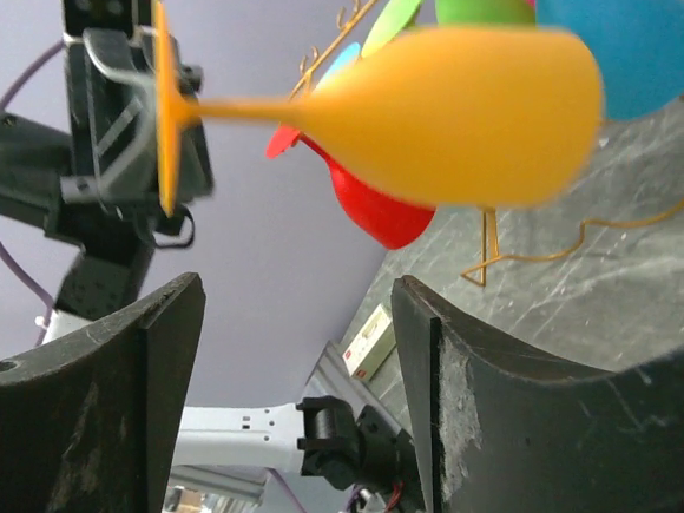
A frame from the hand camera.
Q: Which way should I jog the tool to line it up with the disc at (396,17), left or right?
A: Right.
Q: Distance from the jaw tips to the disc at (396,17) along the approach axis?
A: 24.6 centimetres.
